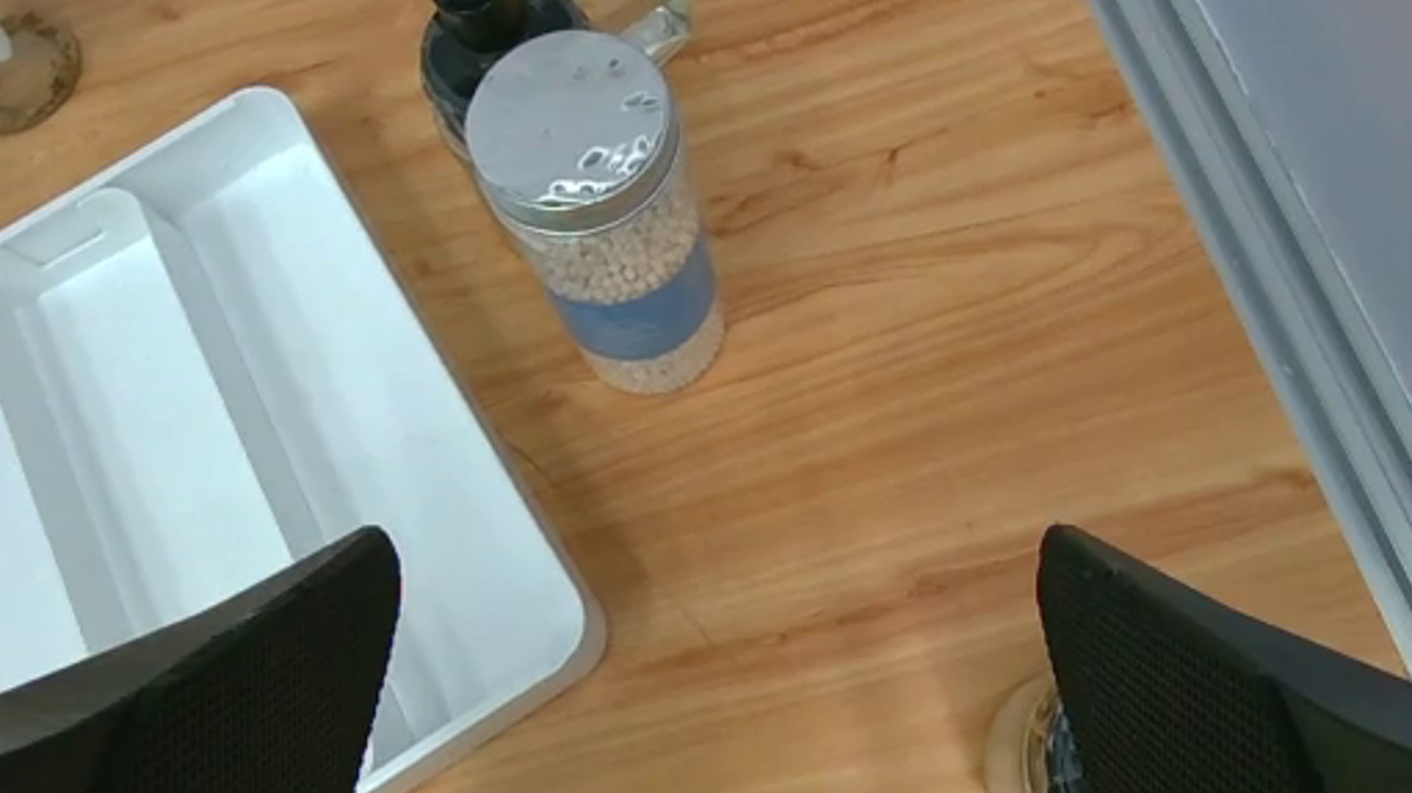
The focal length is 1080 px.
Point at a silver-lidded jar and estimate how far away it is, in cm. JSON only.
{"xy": [576, 125], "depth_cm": 28.5}
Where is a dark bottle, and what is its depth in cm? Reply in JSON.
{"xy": [495, 6], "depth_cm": 31.4}
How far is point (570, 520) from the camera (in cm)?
40.7
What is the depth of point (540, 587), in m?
0.397
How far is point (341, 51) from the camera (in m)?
0.484
